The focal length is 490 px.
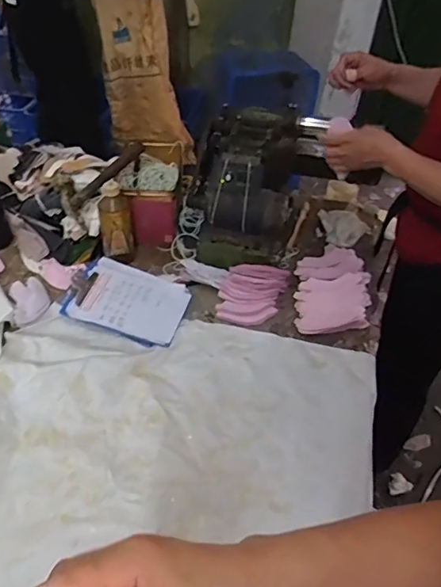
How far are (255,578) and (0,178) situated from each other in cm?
111.4

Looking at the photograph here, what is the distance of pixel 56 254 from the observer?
3.473 feet

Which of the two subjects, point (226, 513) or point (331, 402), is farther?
point (331, 402)

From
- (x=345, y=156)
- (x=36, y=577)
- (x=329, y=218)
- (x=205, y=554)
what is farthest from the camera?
(x=329, y=218)

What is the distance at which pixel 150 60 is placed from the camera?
188.4cm

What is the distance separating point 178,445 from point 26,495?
23.2 cm

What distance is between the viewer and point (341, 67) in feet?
3.18

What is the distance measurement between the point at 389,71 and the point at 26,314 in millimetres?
827

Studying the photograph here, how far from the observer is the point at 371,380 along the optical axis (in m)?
0.90

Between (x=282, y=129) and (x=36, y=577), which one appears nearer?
(x=36, y=577)

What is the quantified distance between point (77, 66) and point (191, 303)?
1.50m

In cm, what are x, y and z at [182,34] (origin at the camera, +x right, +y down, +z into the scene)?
(-21.0, -137.8, 263.5)

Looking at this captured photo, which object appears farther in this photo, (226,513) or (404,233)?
(404,233)

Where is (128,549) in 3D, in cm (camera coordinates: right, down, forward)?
(-5.1, 14.2, 26.7)

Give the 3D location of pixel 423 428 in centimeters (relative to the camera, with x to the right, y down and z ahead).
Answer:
(63.1, 42.3, 160.1)

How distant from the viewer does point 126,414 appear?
0.80 m

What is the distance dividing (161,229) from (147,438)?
0.48 meters

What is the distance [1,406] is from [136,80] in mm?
1546

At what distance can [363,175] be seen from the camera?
1032 millimetres

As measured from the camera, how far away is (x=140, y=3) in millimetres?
1736

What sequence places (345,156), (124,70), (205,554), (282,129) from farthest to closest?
(124,70), (282,129), (345,156), (205,554)

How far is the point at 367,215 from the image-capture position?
4.030 ft

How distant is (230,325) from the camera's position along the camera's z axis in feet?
3.11
